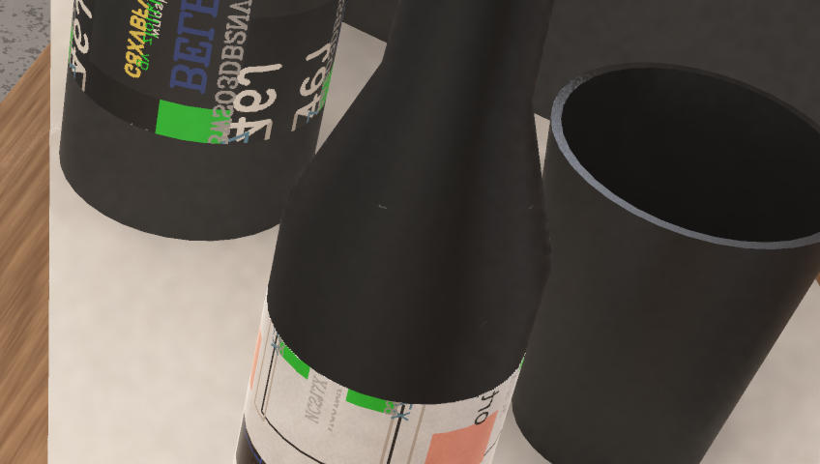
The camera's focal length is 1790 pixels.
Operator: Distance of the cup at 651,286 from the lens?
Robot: approx. 485 millimeters
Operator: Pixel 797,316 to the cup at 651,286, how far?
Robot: approx. 164 millimeters
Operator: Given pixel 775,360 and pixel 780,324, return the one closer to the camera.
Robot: pixel 780,324
